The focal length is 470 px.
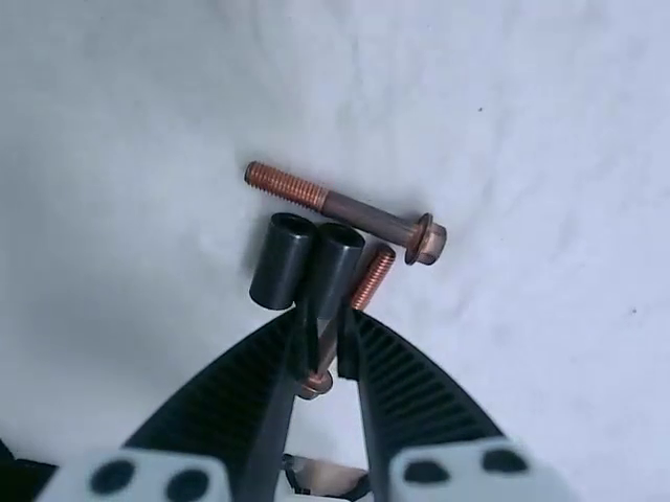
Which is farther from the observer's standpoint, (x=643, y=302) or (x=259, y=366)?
(x=643, y=302)

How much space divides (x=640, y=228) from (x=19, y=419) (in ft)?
0.993

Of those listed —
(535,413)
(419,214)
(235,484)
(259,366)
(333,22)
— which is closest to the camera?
(235,484)

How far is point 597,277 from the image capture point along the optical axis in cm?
19.3

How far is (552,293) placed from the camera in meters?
0.197

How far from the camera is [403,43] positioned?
15.4 cm

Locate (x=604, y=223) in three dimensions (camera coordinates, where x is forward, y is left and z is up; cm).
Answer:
(18.2, -9.8, 1.1)

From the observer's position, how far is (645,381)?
219mm

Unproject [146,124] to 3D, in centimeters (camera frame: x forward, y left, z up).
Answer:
(16.8, 7.2, 4.5)

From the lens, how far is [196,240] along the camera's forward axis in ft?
0.621

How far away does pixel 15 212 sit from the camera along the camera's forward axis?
186 millimetres

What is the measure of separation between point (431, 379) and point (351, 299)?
9.1cm

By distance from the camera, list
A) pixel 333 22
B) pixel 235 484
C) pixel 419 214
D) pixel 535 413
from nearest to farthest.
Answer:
pixel 235 484 < pixel 333 22 < pixel 419 214 < pixel 535 413

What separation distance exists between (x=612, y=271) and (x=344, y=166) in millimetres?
117

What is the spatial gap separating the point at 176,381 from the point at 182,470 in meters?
0.163

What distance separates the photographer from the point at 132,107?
165 millimetres

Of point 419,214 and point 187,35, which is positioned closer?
point 187,35

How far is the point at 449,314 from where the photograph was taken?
204 mm

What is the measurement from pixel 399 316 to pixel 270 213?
7.1 centimetres

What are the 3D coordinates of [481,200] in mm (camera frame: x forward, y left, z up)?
(179, -50, 19)

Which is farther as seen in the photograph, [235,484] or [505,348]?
[505,348]

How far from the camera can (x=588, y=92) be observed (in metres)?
0.160

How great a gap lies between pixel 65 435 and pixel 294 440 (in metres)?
0.120
